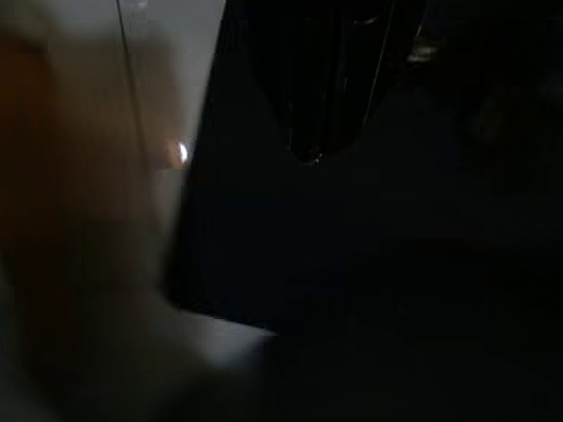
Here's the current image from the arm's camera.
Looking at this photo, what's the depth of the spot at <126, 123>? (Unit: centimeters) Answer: 64.9
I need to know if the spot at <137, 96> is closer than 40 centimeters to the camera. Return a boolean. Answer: False
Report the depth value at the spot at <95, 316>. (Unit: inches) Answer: 31.9
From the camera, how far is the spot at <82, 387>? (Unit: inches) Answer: 32.8
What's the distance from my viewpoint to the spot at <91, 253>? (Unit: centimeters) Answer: 76.5
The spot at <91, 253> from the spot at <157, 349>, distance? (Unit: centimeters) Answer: 22.9
